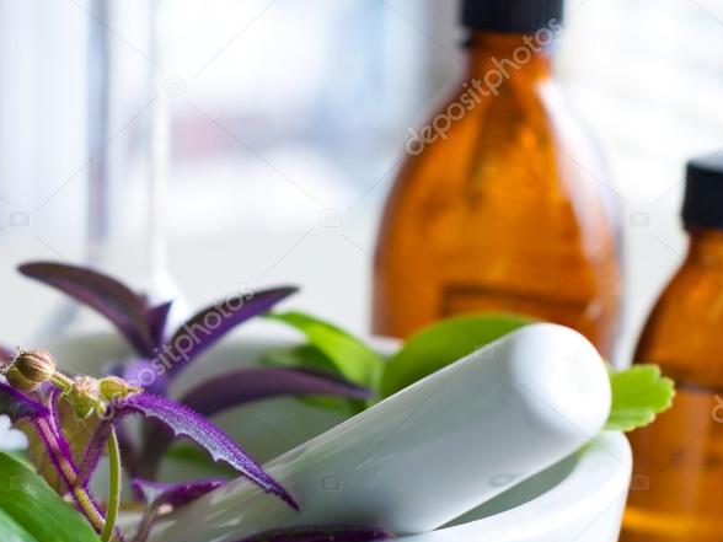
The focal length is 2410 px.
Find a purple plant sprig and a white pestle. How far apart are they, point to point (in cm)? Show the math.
Purple plant sprig: pixel (178, 348), depth ≈ 38.2 cm
White pestle: pixel (423, 449), depth ≈ 31.8 cm
Offset across the image ≈ 3.4 cm
Depth offset = 38.2 - 31.8 = 6.4 cm
Distance = √(offset across the image² + depth offset²) = √(3.4² + 6.4²) = 7.2 cm
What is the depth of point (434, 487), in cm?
32.0
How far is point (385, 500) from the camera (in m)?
0.32
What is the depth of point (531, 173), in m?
0.45
